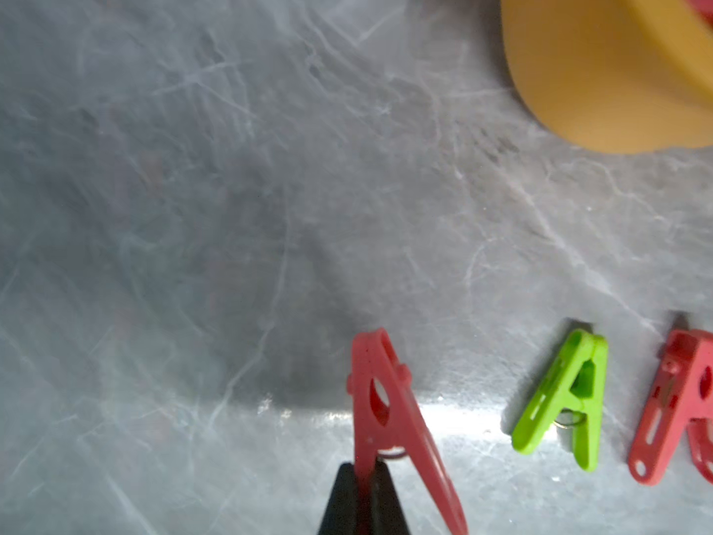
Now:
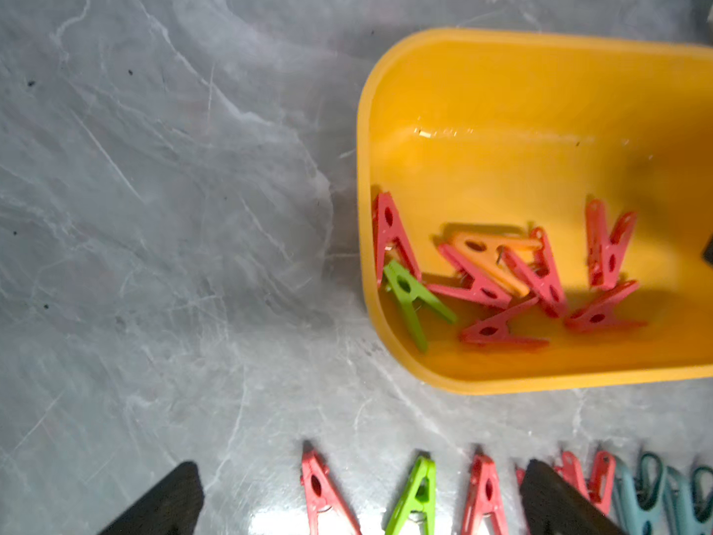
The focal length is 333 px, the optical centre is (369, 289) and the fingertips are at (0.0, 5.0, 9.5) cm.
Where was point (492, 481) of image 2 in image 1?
out of view
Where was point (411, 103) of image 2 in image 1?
out of view
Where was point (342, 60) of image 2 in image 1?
out of view
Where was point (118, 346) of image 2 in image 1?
[93, 158]
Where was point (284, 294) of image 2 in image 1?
[341, 53]
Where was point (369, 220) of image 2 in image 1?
out of view
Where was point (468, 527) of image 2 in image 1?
[657, 437]
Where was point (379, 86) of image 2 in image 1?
out of view
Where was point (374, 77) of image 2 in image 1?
out of view
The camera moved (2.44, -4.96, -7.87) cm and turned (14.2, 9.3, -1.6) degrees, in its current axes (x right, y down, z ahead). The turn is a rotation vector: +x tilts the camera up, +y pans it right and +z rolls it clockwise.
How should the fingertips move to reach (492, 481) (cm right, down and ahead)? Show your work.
Same point in image 1: out of view, so can't triangulate
Depth by eye ~ 20.2 cm
Right of the camera ~ 7.5 cm
Down from the camera ~ 10.9 cm
Offset = (right, down, depth) - fingertips = (7.5, 10.9, 20.2) - (0.0, 5.0, 9.5) = (7.5, 5.9, 10.7) cm
Between the fingers? no
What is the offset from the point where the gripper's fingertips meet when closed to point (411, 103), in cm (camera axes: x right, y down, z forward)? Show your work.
Same point in image 1: out of view, so can't triangulate
Depth by eye ~ 19.7 cm
Right of the camera ~ 2.5 cm
Down from the camera ~ -10.4 cm
Offset = (right, down, depth) - fingertips = (2.5, -10.4, 19.7) - (0.0, 5.0, 9.5) = (2.5, -15.4, 10.2) cm
Between the fingers? no
